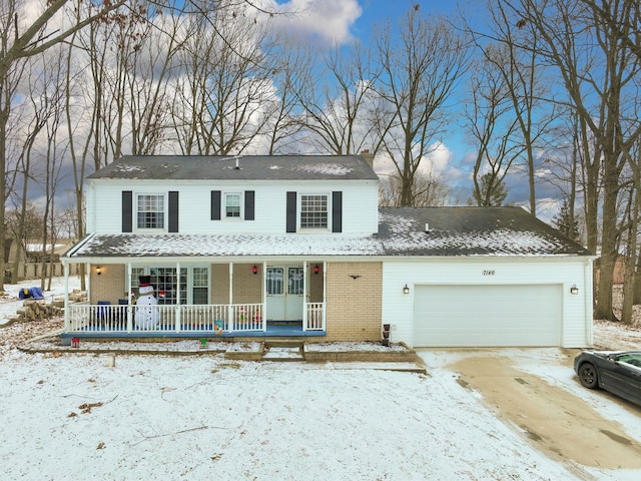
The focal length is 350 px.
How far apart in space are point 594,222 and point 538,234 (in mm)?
6718

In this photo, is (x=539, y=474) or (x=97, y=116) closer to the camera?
(x=539, y=474)

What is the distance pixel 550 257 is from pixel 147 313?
477 inches

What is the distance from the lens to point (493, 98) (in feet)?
71.0

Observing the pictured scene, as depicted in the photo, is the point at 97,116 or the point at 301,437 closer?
the point at 301,437

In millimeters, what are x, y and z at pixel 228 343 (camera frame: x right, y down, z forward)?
(-2658, 2977, 10219)

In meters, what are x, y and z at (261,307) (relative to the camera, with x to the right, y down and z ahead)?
(-1.83, 2.09, 11.03)

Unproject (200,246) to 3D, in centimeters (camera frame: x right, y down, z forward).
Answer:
(-368, 17, 1083)

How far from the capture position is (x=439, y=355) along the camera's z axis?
10.1 metres

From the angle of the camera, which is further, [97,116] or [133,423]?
[97,116]

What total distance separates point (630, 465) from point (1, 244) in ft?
89.1

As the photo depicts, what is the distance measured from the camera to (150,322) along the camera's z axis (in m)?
10.6

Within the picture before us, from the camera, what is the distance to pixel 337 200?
11828mm

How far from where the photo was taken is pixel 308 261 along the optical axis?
34.0 feet

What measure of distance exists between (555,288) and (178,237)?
39.3ft

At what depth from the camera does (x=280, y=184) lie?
11.8 metres

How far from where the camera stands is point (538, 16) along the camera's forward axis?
13742 millimetres

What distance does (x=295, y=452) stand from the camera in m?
5.23

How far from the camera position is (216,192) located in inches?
464

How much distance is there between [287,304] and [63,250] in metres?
46.3

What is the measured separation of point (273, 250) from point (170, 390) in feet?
15.4

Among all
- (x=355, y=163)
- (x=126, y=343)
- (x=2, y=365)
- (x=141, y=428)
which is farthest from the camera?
(x=355, y=163)

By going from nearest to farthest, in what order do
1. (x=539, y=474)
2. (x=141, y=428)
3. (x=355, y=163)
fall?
(x=539, y=474) → (x=141, y=428) → (x=355, y=163)
